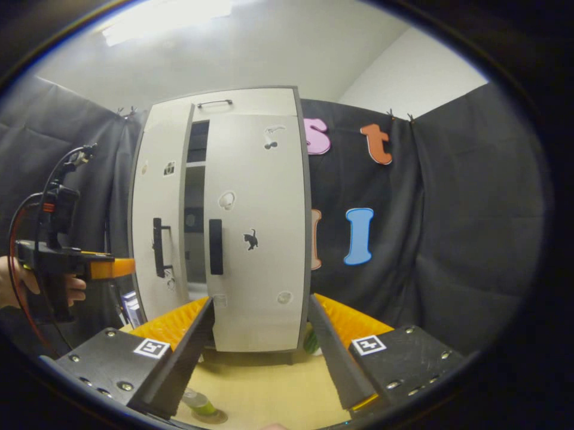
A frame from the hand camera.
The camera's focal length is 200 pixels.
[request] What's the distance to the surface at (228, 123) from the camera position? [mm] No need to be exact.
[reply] It's about 466 mm away.
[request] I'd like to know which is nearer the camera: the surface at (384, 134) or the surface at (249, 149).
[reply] The surface at (249, 149) is closer to the camera.
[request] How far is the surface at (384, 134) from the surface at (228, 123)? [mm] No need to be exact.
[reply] I'd say 918 mm.
